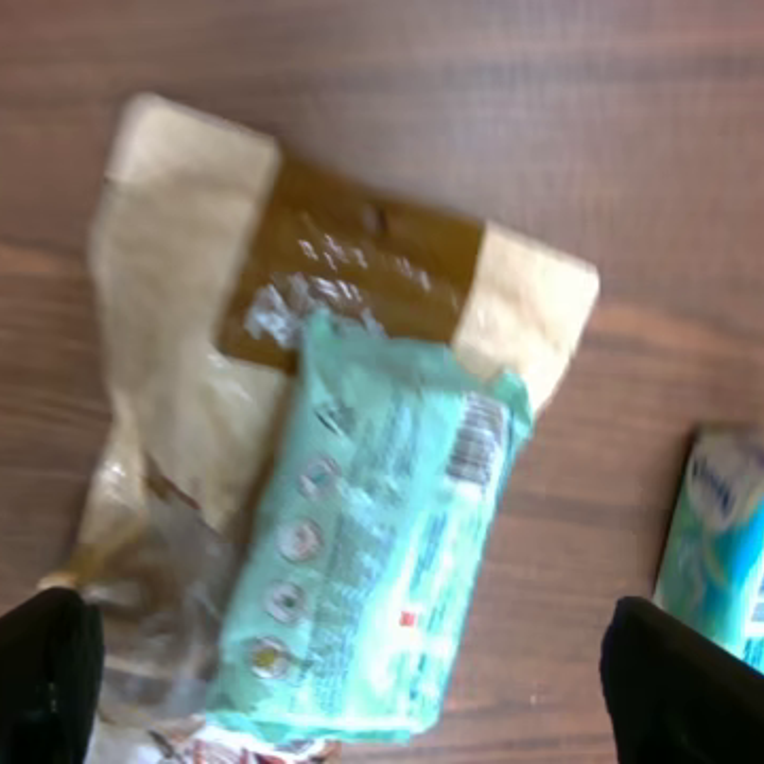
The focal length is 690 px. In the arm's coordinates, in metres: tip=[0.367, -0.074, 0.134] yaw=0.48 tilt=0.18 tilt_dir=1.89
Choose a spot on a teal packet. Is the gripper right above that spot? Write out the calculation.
Teal packet: pixel (406, 433)
Spot straight below the gripper: (330, 412)
Offset right in the image ≈ 0.022 m
Offset up in the image ≈ -0.008 m
Image right, in the arm's axes = (cos(yaw), sin(yaw)) = (cos(0.48), sin(0.48)) = (0.887, 0.462)
Image up, in the arm's axes = (-sin(yaw), cos(yaw)) = (-0.462, 0.887)
Move = offset right × image right + offset up × image up = 0.022 × (0.887, 0.462) + (-0.008) × (-0.462, 0.887) = (0.023, 0.003) m
Goal = tip + move = (0.367, -0.074) + (0.023, 0.003) = (0.390, -0.071) m
Distance to move = √(0.023² + 0.003²) = 0.023 m
Lined up (within 0.02 m)? 0.023 ≥ 0.02, so no
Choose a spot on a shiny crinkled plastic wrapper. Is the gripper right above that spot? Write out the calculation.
Shiny crinkled plastic wrapper: pixel (245, 240)
Spot straight below the gripper: (330, 412)
Offset right in the image ≈ -0.023 m
Offset up in the image ≈ 0.044 m
Image right, in the arm's axes = (cos(yaw), sin(yaw)) = (cos(0.48), sin(0.48)) = (0.887, 0.462)
Image up, in the arm's axes = (-sin(yaw), cos(yaw)) = (-0.462, 0.887)
Move = offset right × image right + offset up × image up = -0.023 × (0.887, 0.462) + 0.044 × (-0.462, 0.887) = (-0.041, 0.028) m
Goal = tip + move = (0.367, -0.074) + (-0.041, 0.028) = (0.326, -0.046) m
Distance to move = √((-0.041)² + 0.028²) = 0.050 m
Lined up (within 0.02 m)? 0.050 ≥ 0.02, so no
